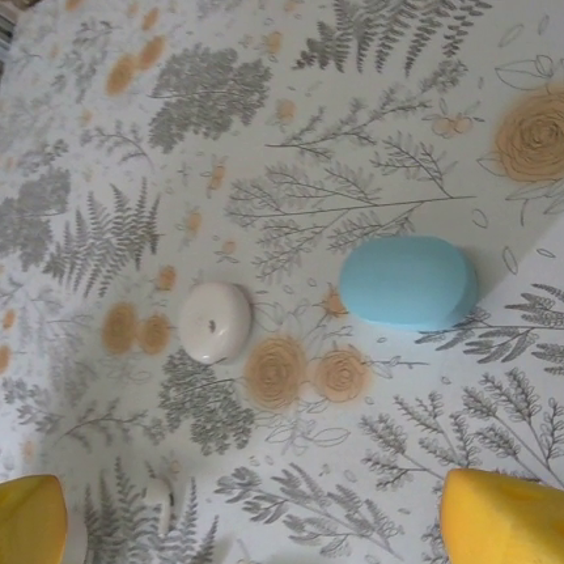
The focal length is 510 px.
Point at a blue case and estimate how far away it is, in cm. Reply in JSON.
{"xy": [408, 283], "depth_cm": 21.9}
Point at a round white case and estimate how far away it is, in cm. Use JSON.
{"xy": [215, 321], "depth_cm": 29.2}
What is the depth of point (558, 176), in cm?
21.5
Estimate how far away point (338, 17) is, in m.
0.311
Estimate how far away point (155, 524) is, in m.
0.316
